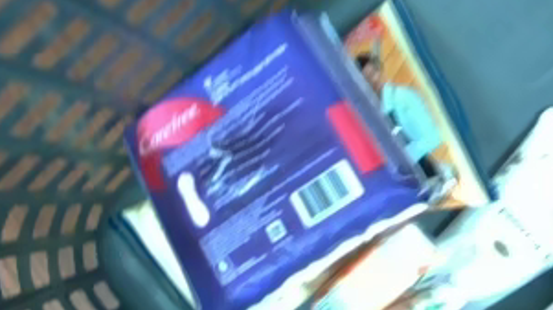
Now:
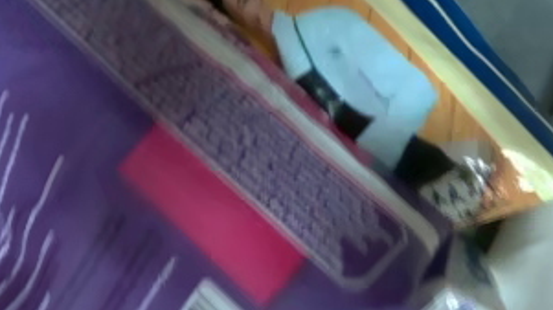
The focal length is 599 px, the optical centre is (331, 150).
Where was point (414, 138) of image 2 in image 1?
[425, 155]
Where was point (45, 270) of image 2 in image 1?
[272, 139]
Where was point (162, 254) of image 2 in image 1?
[329, 145]
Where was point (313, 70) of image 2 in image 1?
[393, 111]
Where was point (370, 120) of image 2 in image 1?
[411, 140]
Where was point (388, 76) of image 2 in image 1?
[424, 127]
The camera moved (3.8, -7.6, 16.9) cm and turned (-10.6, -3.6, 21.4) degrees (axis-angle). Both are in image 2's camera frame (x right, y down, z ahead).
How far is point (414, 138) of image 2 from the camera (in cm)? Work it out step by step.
In image 1: (425, 155)
Lens distortion: small
Corrected for the turn = (425, 155) rotated by (10.6, 3.6, -21.4) degrees = (440, 2)
Disparity in y = 2 - 138 = -136 px
Pixels from centre = 2 - 150 = -148 px
Depth = (focal length * move down - pixels from centre * move ahead) / disparity = (599 * (-7.6) - (-148) * 16.9) / (-136) = (-4552.4 - (-2501.2)) / (-136) = -2051.2 / (-136) = 15.1 cm
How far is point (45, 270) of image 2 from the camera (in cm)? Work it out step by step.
In image 1: (272, 139)
Lens distortion: small
Corrected for the turn = (272, 139) rotated by (10.6, 3.6, -21.4) degrees = (288, 45)
Disparity in x = 288 - 45 = 243 px
Pixels from centre = 288 - 331 = -43 px
Depth = (focal length * move right - pixels from centre * move ahead) / disparity = (599 * 3.8 - (-43) * 16.9) / 243 = (2276.2 - (-726.7)) / 243 = 3002.9 / 243 = 12.4 cm
